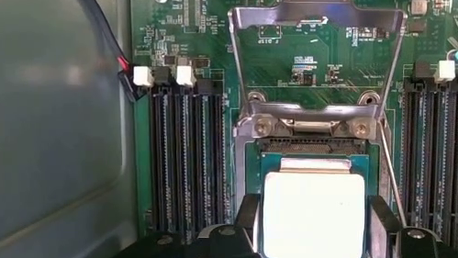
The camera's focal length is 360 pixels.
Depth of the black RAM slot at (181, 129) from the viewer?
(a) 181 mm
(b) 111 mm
a
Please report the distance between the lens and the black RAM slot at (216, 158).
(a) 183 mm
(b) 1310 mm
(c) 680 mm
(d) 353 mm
a
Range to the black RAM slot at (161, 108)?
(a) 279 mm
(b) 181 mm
b
